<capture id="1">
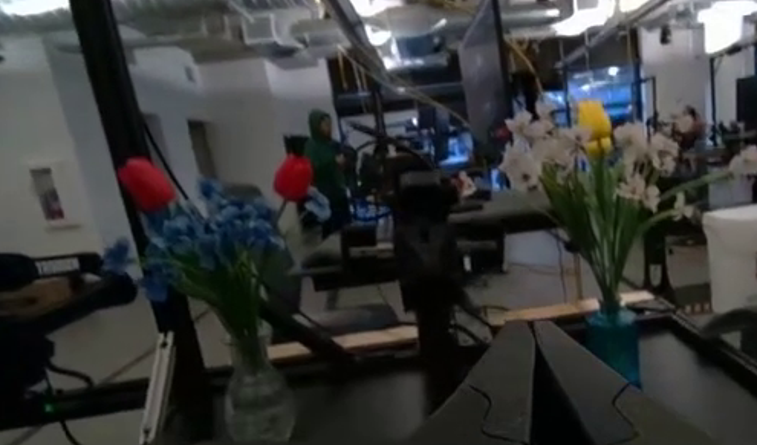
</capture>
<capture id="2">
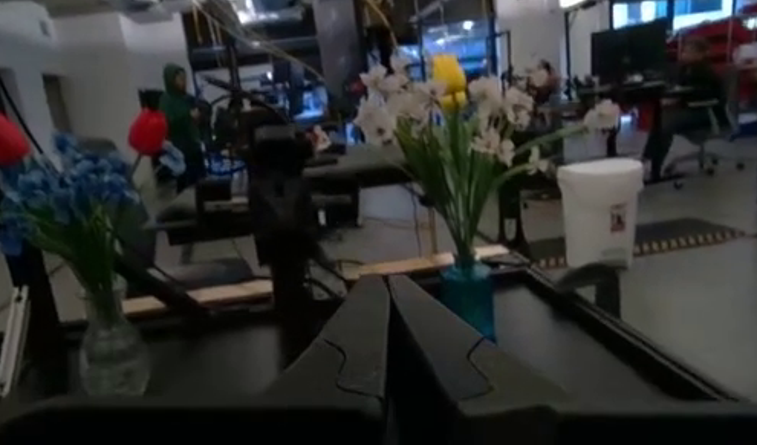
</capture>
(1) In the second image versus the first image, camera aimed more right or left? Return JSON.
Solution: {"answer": "right"}
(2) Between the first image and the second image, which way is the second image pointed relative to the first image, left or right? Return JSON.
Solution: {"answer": "right"}
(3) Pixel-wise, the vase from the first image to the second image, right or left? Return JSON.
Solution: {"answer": "left"}
